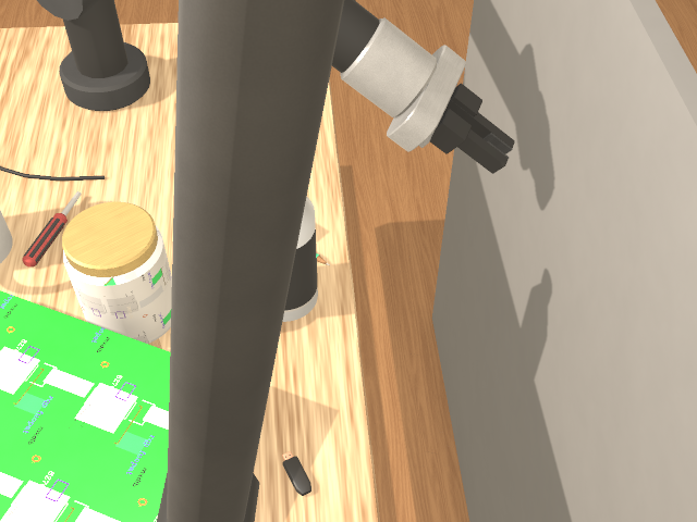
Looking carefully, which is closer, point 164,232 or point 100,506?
point 100,506

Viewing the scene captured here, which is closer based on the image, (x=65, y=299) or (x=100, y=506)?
(x=100, y=506)

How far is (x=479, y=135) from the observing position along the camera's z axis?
0.84 m

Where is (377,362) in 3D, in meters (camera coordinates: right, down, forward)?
(0.057, 0.200, 1.667)

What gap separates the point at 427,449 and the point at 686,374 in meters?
1.00

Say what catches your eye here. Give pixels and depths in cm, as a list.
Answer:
- plug (296, 473): 71.9 cm
- screwdriver (48, 235): 88.5 cm
- jar (120, 270): 72.7 cm

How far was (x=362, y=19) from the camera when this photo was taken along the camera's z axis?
0.77 meters

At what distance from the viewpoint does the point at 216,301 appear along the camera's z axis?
0.30m

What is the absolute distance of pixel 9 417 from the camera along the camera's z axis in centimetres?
69.6

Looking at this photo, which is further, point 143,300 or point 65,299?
point 65,299

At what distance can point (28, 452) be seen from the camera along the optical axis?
676 millimetres

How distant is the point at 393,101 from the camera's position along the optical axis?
30.97 inches

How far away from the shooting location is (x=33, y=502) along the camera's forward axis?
0.65 m

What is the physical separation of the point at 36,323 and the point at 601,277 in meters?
0.50

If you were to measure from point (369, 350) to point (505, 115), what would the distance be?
29.68 inches

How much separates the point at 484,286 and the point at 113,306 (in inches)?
24.36

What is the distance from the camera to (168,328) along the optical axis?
0.81 m

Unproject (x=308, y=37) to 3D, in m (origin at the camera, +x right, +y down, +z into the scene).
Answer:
(-0.010, -0.058, 0.222)
